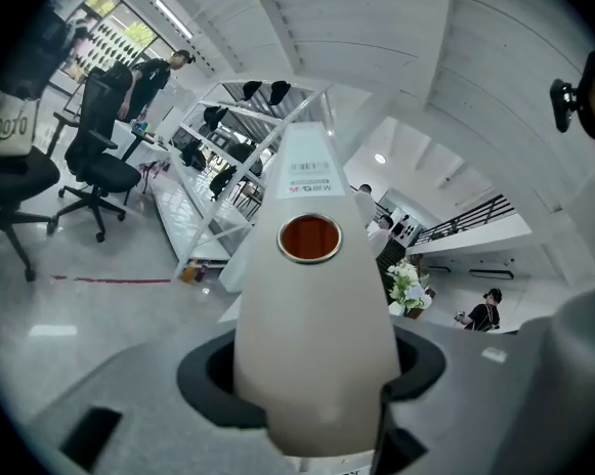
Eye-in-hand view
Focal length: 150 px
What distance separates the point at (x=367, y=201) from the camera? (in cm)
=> It's 180.9 cm away.
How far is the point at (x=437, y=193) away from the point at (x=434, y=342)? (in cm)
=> Best guess: 838.4 cm.
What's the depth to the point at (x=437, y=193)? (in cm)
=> Somewhere near 531.6 cm.
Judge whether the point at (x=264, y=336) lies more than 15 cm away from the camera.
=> no
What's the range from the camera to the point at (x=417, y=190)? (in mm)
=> Approximately 5828 mm.
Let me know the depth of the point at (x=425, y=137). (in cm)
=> Close to 420.8 cm.
